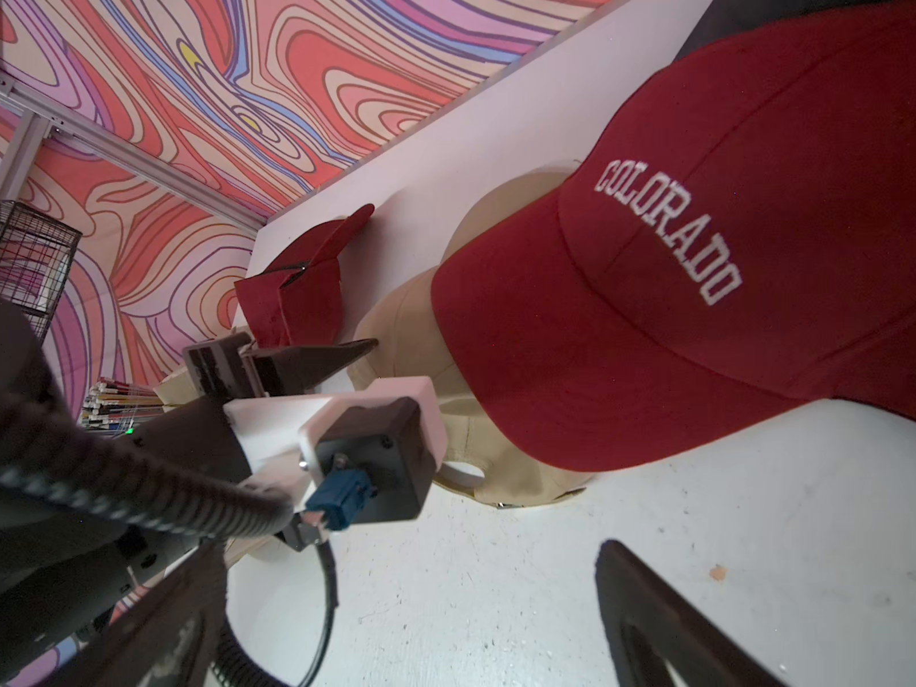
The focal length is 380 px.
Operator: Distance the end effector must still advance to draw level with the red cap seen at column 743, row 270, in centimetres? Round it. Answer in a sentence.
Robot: In the pointing direction, the distance still to close between the jaws and the red cap seen at column 743, row 270 is 8 centimetres.
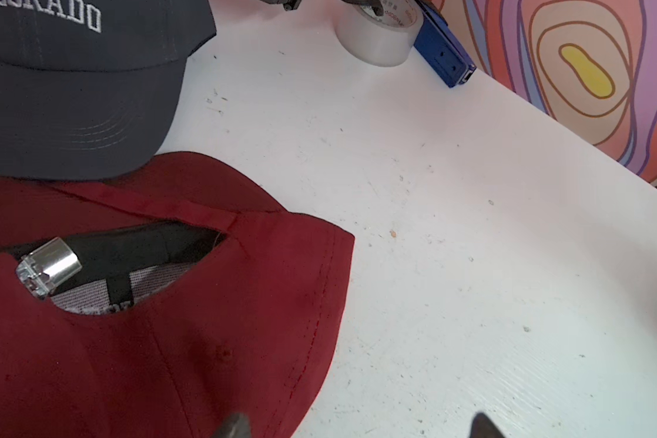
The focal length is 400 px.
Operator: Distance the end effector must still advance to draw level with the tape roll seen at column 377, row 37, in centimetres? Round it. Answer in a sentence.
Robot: In the pointing direction, the distance still to close between the jaws and the tape roll seen at column 377, row 37 is 42 centimetres.
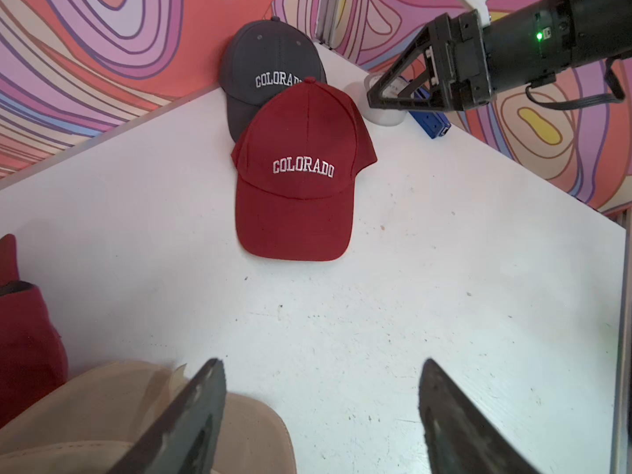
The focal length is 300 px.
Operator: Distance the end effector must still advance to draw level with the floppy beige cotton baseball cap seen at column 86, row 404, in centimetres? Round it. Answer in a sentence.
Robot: In the pointing direction, the distance still to close between the jaws and the floppy beige cotton baseball cap seen at column 86, row 404 is 6 centimetres.
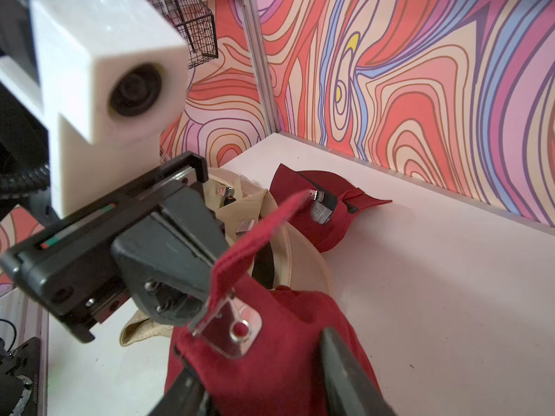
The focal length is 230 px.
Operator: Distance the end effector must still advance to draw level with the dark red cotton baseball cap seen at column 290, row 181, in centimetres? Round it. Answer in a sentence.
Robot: In the pointing direction, the distance still to close between the jaws and the dark red cotton baseball cap seen at column 290, row 181 is 37 centimetres.
